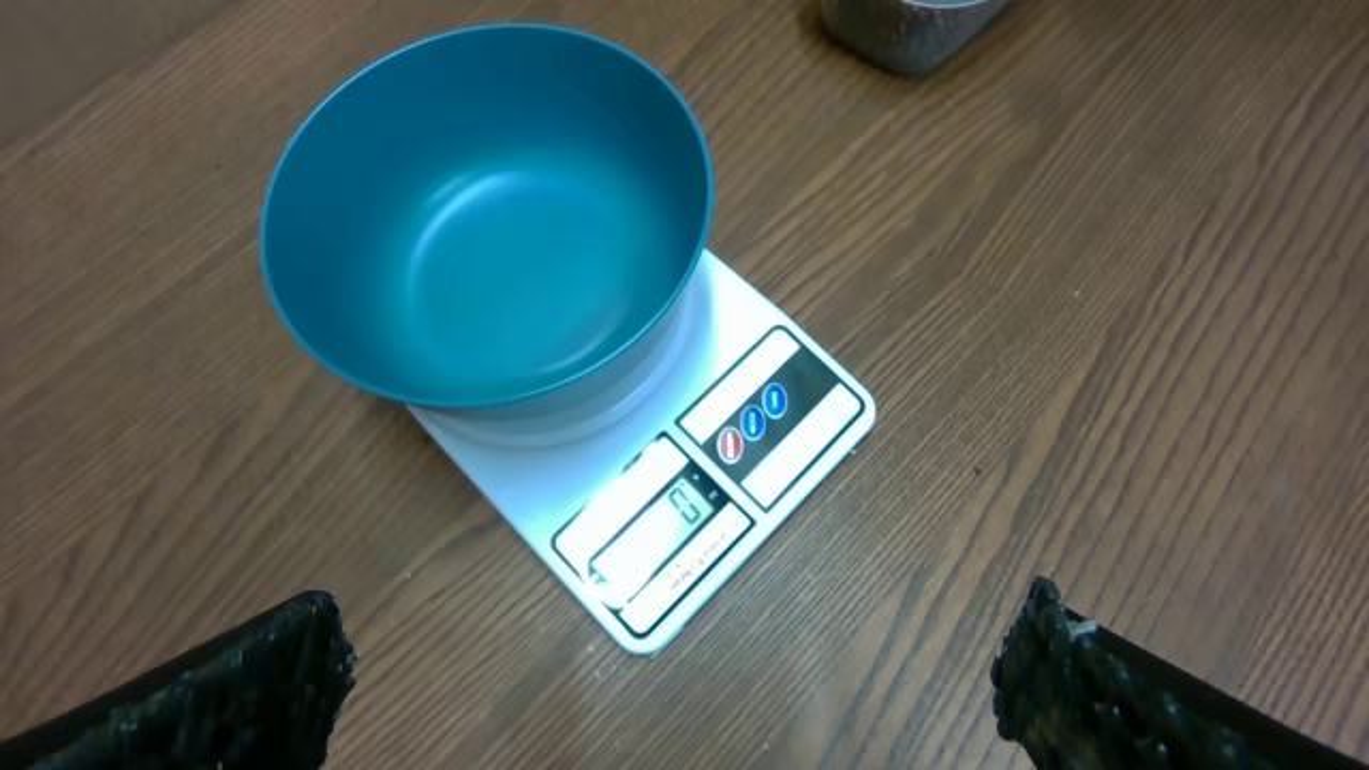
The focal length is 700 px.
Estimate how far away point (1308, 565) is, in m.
0.293
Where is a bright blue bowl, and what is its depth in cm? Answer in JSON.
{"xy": [486, 214], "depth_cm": 32.4}
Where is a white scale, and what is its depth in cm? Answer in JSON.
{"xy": [649, 480], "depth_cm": 29.6}
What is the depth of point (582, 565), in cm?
28.5
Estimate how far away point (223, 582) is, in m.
0.304
